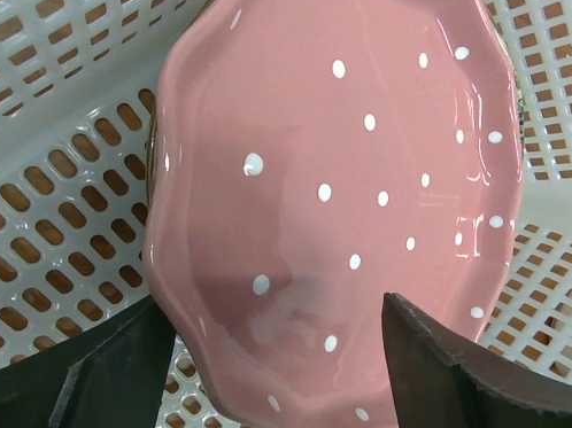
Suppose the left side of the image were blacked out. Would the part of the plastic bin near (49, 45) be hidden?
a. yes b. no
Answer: a
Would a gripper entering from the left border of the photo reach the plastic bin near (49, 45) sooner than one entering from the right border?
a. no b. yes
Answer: b
